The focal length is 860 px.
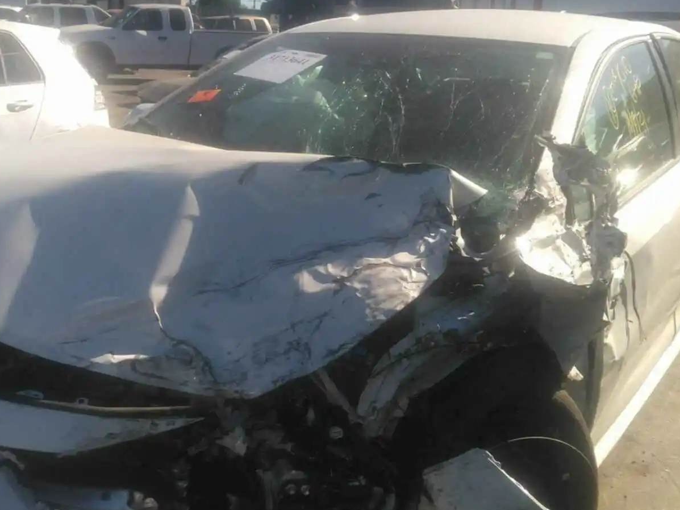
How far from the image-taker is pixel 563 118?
2.91 m

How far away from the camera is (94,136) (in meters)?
3.17

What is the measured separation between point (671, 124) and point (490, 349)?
1941 mm

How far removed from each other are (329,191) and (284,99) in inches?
45.5

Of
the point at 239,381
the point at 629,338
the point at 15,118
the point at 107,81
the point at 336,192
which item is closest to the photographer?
the point at 239,381

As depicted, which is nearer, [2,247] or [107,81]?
[2,247]

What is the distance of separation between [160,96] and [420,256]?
2377mm

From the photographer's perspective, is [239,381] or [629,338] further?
[629,338]

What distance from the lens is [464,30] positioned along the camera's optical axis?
11.4 ft

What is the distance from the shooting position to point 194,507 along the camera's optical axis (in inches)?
78.9

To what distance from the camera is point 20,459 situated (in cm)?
194

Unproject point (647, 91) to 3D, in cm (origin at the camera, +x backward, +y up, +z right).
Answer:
(-366, 67, 125)

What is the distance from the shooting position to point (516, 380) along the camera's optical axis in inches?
90.8

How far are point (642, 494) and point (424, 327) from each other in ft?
6.15

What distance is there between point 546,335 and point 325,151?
111 centimetres

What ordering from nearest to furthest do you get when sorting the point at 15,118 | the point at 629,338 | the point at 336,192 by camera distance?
1. the point at 336,192
2. the point at 629,338
3. the point at 15,118

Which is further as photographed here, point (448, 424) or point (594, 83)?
point (594, 83)

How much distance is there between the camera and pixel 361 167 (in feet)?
8.13

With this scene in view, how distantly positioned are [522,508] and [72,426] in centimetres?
102

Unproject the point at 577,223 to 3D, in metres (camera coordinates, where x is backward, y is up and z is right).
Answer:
(-2.56, 0.09, 0.68)

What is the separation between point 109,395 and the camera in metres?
2.12

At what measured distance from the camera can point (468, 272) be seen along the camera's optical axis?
229 cm

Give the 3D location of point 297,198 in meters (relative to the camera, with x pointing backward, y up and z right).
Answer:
(-2.35, 0.15, -0.12)
